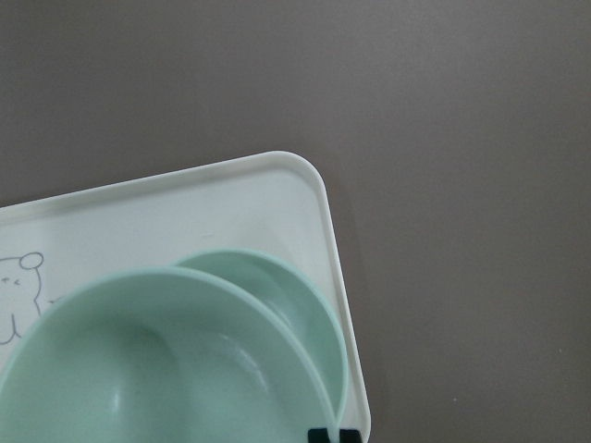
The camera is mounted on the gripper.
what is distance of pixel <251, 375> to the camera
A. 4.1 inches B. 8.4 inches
B
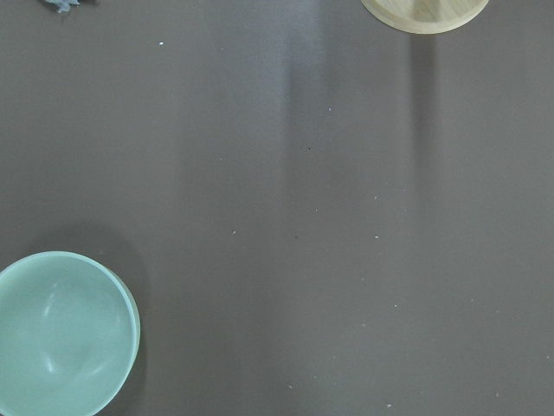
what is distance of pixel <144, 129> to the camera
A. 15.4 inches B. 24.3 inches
A
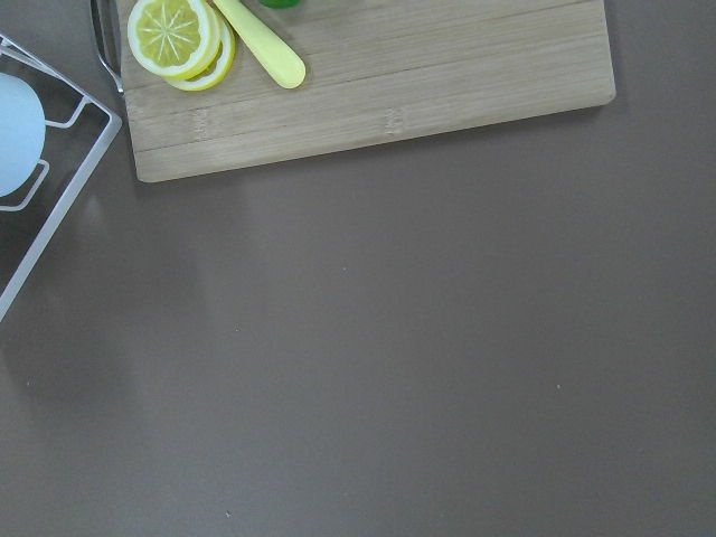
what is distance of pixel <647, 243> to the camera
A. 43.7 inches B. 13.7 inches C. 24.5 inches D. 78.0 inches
B
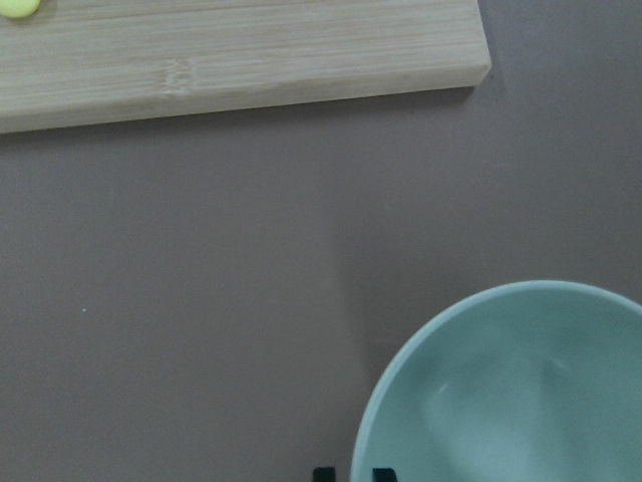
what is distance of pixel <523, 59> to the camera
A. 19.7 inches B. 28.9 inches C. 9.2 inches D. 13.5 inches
C
